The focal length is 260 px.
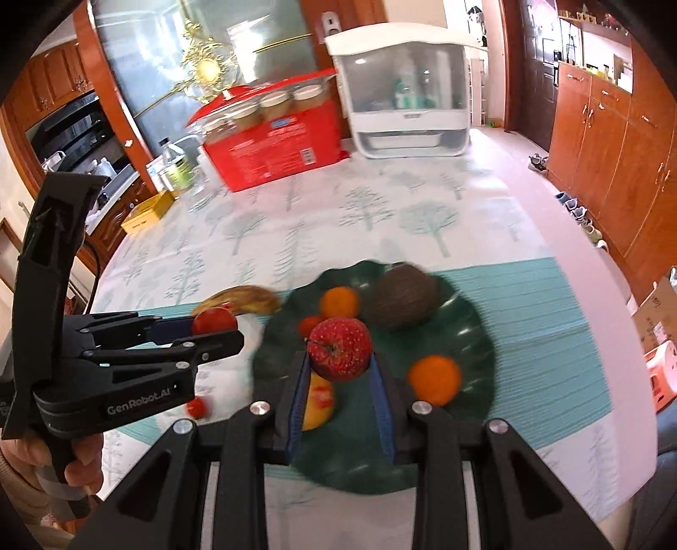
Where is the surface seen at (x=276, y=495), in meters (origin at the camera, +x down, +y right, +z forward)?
(0.200, -0.062, 0.188)

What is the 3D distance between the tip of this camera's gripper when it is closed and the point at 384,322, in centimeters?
12.0

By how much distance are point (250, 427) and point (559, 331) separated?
0.321 meters

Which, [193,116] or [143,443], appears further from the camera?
[193,116]

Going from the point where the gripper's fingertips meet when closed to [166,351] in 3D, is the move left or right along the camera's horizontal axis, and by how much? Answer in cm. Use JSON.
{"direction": "left", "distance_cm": 8.9}

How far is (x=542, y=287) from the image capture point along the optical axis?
0.839 ft

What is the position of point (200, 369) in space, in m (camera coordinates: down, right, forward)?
(0.102, -0.181, 0.291)

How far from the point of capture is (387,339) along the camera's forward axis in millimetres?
259

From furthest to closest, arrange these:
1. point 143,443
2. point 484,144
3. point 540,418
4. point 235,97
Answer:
1. point 484,144
2. point 235,97
3. point 143,443
4. point 540,418

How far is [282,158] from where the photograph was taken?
1.632ft

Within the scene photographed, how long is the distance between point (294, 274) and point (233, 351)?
0.200 m

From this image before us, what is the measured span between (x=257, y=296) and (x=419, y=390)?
21.3 centimetres

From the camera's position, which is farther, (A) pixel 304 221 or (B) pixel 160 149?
(B) pixel 160 149

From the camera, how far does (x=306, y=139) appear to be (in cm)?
46.7

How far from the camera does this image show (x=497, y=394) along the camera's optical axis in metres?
0.204

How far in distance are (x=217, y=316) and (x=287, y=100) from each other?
45.5cm

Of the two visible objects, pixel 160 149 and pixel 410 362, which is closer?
pixel 410 362

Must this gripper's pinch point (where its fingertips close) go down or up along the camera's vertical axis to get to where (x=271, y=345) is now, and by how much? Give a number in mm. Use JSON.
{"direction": "down", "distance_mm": 22}

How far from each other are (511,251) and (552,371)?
17.3 centimetres

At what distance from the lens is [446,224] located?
13.81 inches

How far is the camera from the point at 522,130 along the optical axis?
81.63 inches

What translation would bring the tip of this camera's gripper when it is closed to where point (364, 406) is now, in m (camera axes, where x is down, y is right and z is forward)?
(0.071, 0.022, 0.094)

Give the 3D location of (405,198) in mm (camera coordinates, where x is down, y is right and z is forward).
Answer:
(-156, 110, 406)

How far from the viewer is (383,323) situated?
9.57 inches

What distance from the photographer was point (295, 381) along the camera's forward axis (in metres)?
0.092

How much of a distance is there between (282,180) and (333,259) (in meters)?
0.301

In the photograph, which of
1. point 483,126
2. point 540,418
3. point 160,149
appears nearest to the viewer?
point 540,418
